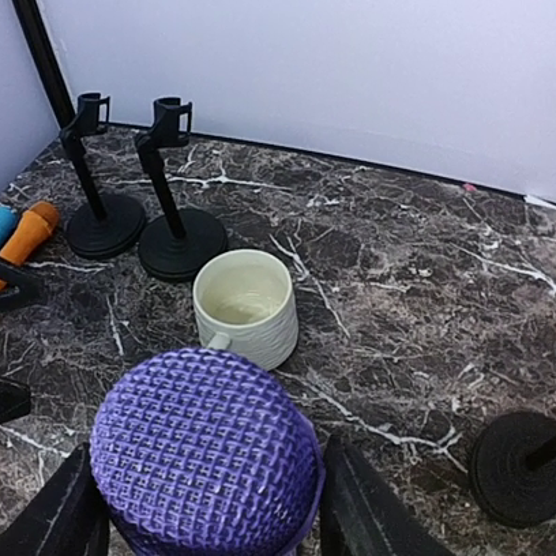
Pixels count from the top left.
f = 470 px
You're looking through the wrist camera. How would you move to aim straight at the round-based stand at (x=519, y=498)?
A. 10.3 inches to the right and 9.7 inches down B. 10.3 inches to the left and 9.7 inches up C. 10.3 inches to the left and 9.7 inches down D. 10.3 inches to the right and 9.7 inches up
A
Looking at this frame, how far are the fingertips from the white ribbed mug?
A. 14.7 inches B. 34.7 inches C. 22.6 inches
A
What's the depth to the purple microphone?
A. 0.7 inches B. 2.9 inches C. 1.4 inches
B
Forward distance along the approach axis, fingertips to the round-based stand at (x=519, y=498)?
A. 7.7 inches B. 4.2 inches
B
